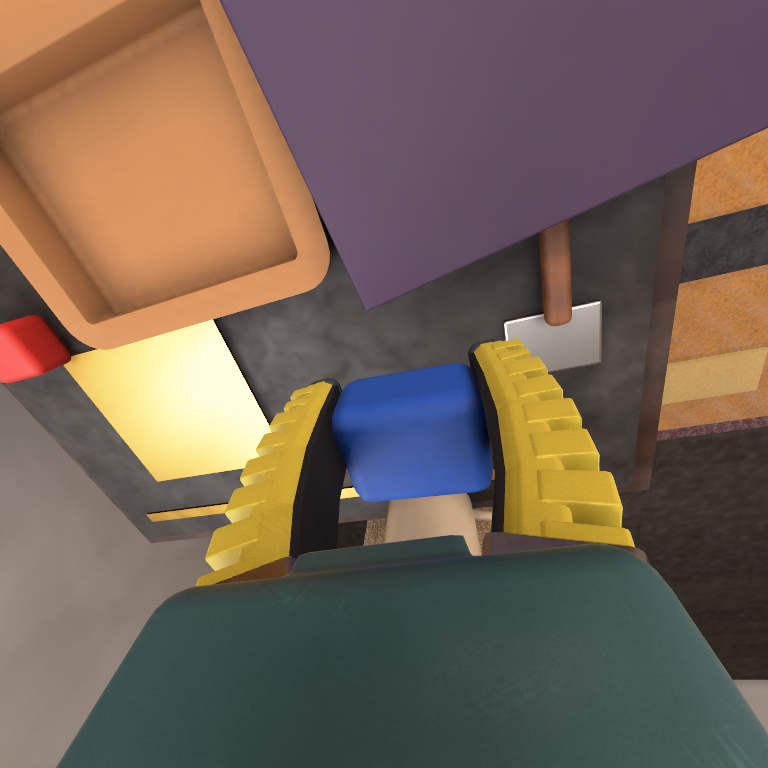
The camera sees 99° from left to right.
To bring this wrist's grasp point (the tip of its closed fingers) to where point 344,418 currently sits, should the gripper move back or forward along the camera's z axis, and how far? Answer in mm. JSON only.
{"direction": "back", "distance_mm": 22}

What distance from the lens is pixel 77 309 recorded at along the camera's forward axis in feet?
0.867

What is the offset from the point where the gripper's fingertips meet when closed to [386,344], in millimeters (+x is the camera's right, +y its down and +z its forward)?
(-8, -40, 152)

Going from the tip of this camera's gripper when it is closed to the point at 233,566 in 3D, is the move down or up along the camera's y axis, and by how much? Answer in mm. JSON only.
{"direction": "down", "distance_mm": 34}

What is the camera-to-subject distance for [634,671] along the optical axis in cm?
3.2

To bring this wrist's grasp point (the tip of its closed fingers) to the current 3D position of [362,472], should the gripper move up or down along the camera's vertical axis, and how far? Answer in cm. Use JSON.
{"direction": "down", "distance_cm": 3.0}

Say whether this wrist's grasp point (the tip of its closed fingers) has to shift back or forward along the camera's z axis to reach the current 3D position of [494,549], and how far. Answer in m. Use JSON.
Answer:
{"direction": "back", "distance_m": 0.085}

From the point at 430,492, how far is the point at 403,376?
0.154ft

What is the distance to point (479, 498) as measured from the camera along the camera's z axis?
374 mm

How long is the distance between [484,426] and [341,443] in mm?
52

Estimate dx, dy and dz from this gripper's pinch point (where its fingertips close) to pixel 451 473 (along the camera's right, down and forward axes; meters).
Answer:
(0.015, 0.029, -0.018)

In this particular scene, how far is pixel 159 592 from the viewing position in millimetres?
1197

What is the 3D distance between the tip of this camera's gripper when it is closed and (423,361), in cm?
16.1

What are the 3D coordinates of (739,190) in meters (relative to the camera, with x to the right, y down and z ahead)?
(0.895, -0.487, 0.820)

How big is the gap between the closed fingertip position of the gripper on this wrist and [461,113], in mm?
148

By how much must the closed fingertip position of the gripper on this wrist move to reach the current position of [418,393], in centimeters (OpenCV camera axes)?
(0.2, -0.1, -2.4)

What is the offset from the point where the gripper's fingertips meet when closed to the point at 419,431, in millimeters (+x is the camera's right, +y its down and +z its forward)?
(2, 12, -26)

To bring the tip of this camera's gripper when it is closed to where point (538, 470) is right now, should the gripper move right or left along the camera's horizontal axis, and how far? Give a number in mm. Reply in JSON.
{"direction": "right", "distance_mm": 22}

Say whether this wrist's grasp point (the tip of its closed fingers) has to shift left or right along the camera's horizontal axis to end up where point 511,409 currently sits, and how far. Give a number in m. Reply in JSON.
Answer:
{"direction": "right", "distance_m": 0.024}

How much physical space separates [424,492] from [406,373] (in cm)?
4.8
